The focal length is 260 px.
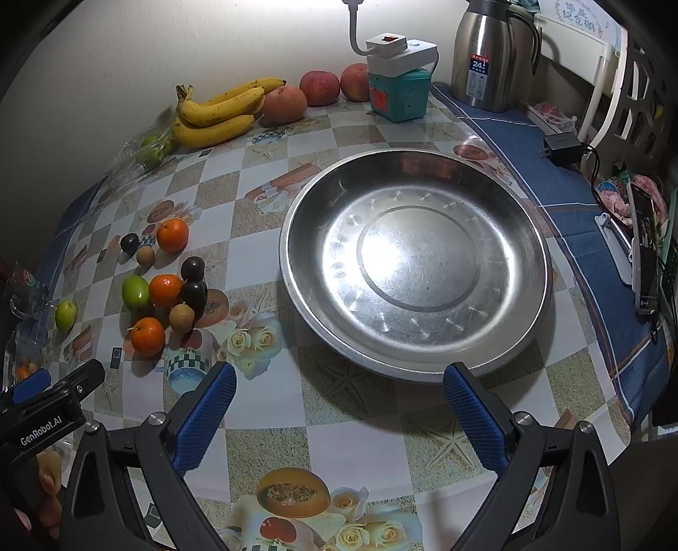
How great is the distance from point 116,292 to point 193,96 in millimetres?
415

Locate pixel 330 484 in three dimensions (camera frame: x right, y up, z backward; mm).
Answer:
(-5, -133, -143)

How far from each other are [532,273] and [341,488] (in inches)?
8.95

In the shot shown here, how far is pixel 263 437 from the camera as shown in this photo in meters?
0.165

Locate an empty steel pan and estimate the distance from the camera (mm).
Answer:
(415, 259), 220 mm

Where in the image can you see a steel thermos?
[487,53]

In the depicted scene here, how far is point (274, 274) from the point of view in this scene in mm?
228

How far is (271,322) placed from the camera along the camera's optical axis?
0.207m

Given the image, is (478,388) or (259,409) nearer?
(478,388)

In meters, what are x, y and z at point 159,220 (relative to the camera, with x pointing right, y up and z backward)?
(-0.251, 0.101, -0.294)

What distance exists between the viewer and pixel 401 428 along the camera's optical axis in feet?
0.522

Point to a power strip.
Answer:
[412,58]

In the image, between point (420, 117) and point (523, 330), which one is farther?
point (420, 117)

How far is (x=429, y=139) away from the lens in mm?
302

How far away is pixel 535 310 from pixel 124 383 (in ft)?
1.256

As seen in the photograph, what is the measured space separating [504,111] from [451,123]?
195 mm

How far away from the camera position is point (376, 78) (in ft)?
0.926

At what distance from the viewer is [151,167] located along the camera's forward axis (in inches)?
14.67

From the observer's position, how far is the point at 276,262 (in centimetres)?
23.5

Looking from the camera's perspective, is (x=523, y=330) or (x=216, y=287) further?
(x=216, y=287)
